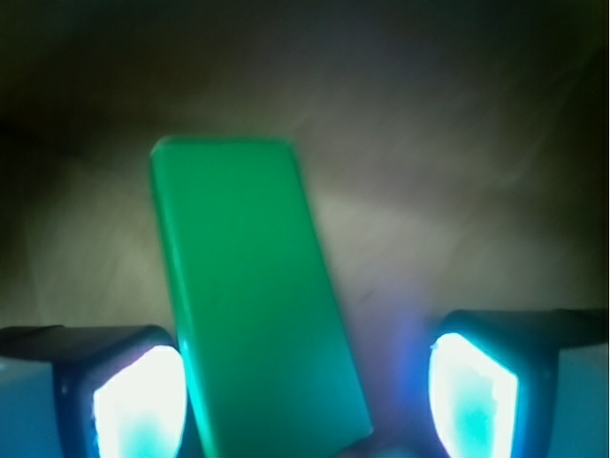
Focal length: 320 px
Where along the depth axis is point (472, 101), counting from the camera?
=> roughly 6.7 cm
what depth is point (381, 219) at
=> roughly 6.9 cm
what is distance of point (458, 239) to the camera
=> roughly 6.7 cm
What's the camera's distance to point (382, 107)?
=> roughly 6.9 cm
